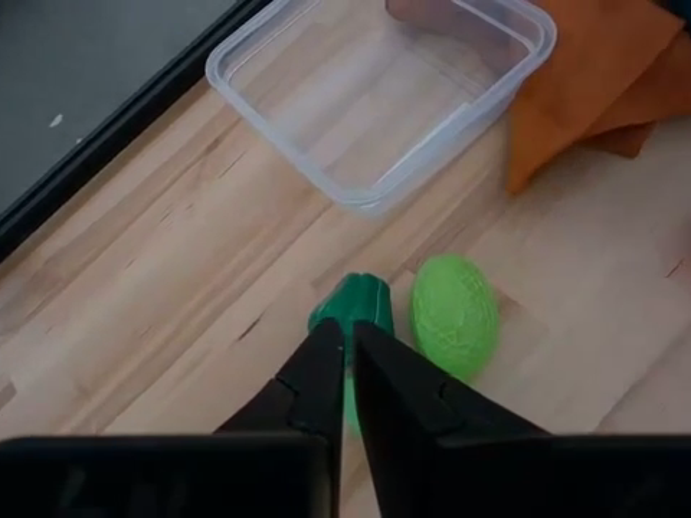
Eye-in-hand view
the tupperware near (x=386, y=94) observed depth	0.36 metres
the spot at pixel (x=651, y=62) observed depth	0.29 metres
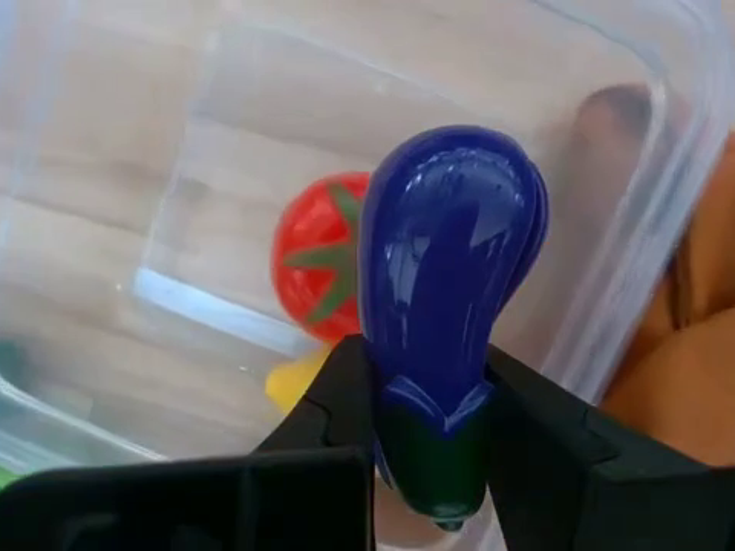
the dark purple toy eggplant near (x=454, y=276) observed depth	0.09 metres
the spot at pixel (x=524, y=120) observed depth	0.17 metres
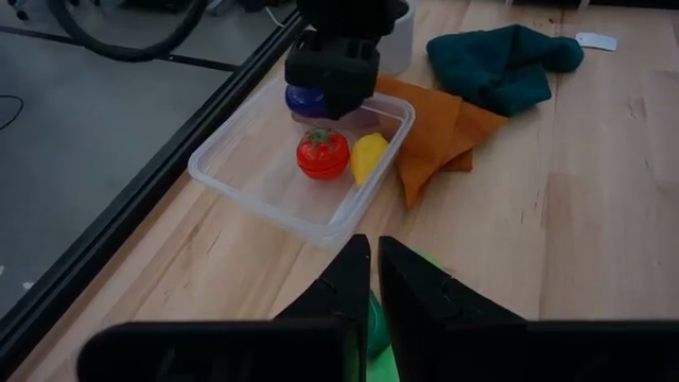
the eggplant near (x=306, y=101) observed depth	0.33 metres
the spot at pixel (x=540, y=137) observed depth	0.38 metres
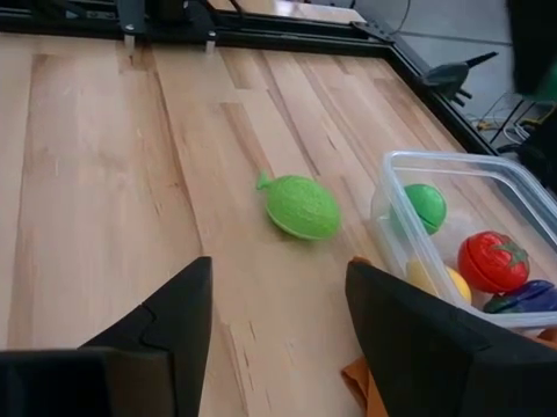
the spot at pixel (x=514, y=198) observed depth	0.41 metres
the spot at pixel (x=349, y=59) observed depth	0.62 metres
